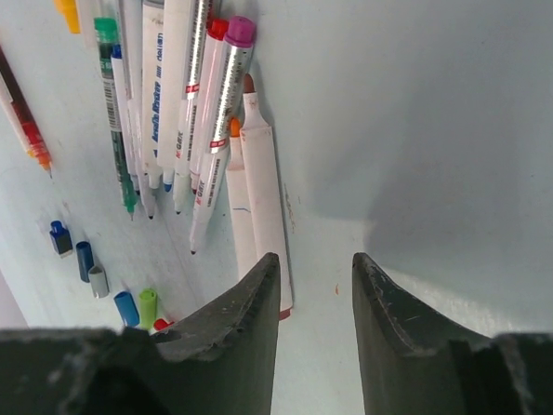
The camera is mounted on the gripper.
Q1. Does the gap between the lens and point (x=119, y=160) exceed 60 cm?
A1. no

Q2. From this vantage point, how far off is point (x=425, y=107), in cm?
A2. about 11.4 cm

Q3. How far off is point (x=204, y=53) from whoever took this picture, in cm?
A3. about 16.1 cm

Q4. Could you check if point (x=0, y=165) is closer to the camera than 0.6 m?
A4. yes

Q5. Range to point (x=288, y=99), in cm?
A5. about 15.0 cm

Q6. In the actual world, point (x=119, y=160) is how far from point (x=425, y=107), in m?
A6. about 0.192 m

